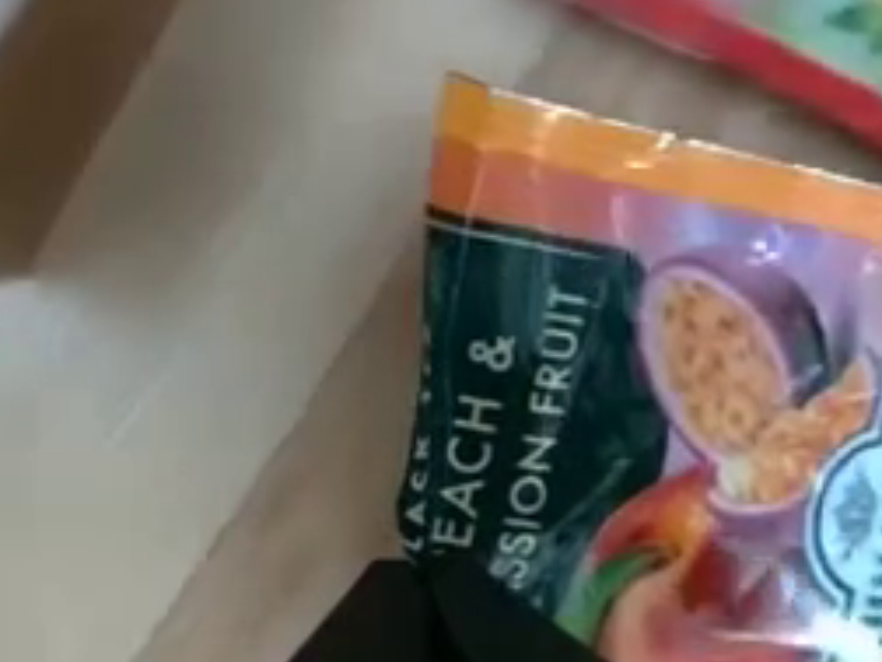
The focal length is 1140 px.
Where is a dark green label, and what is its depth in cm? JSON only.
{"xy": [540, 429], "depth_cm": 10.9}
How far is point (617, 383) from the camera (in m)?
0.11
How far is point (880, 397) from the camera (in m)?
0.11
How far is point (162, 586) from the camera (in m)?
0.12
